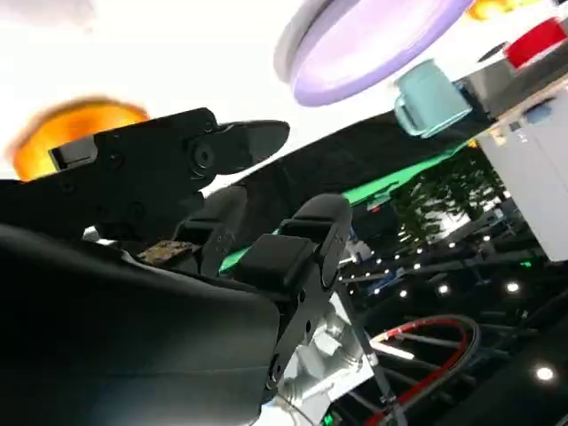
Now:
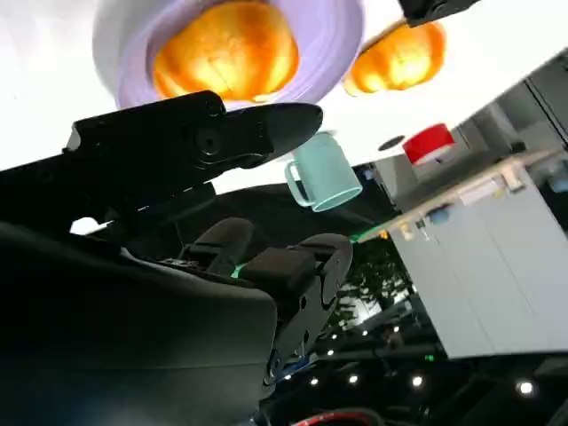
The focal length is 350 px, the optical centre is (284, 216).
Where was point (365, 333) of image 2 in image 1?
[452, 245]
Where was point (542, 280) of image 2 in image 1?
out of view
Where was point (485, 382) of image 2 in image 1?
out of view
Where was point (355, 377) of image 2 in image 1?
[444, 287]
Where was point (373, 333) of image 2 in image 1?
[461, 244]
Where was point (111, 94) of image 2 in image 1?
[275, 77]
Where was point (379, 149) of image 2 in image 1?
[479, 61]
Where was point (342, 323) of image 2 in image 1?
[428, 237]
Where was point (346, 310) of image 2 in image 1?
[432, 224]
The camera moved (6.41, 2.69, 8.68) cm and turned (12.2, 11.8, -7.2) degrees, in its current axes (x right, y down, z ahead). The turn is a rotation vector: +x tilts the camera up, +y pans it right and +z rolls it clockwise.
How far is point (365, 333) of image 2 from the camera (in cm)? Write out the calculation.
Same point in image 1: (452, 245)
Lens distortion: small
With the camera's turn undone = (452, 245) rotated by (-12.2, -11.8, 7.2) degrees = (366, 334)
Parallax in x = 366 - 365 = 1 px, too small to triangulate
Estimated depth: about 461.9 cm
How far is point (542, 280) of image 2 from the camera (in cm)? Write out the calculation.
Same point in image 1: out of view, so can't triangulate
Estimated depth: about 198.3 cm
